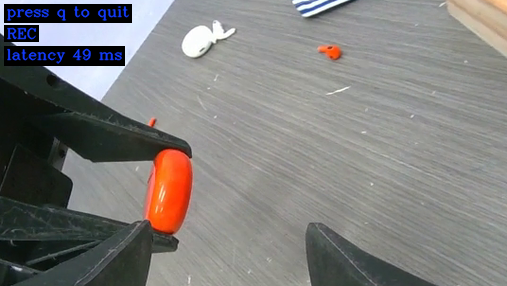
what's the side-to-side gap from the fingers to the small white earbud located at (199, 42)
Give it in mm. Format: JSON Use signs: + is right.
{"right_mm": -47}
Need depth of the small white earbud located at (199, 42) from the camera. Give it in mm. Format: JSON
{"answer_mm": 533}
